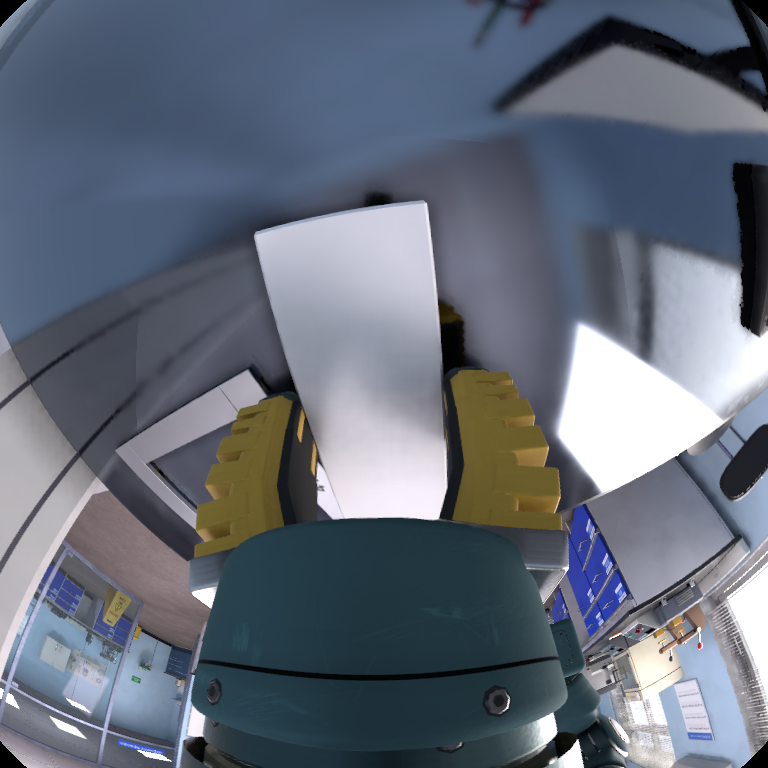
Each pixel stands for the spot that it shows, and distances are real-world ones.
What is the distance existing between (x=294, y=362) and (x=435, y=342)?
0.161 ft

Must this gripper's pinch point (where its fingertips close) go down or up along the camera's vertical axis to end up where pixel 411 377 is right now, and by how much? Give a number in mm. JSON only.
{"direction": "up", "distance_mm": 20}

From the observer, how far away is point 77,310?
116 millimetres

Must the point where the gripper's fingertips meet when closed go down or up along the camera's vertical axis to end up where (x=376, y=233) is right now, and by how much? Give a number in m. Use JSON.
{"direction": "up", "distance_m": 0.062}

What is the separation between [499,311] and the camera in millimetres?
128

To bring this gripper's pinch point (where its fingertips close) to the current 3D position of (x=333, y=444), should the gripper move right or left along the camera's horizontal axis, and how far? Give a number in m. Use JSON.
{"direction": "left", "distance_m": 0.018}

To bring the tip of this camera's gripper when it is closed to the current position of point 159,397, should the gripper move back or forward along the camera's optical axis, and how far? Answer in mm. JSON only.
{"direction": "forward", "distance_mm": 28}

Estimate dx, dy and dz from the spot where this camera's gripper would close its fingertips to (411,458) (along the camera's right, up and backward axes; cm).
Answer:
(1.5, -1.4, -1.4)

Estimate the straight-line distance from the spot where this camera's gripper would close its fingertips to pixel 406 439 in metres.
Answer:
0.02

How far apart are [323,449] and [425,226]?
0.09m

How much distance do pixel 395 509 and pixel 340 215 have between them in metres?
0.13

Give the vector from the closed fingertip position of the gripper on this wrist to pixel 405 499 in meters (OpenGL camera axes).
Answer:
(0.013, -0.038, -0.028)

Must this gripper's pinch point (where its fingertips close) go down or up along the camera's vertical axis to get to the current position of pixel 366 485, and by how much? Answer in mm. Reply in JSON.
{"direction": "down", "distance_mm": 29}

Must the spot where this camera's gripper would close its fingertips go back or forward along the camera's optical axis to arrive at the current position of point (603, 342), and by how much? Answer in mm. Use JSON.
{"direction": "forward", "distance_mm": 18}

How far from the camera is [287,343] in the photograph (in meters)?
0.10

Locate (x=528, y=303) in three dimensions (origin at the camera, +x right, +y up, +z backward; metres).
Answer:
(0.063, 0.035, -0.126)

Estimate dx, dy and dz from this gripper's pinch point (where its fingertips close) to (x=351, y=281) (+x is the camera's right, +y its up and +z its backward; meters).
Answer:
(-0.007, 0.049, 0.023)

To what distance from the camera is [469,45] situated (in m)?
0.07

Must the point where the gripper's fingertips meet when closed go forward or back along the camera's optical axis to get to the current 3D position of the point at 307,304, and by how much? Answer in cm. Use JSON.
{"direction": "back", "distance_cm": 2.0}

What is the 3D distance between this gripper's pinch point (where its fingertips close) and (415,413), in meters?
0.02
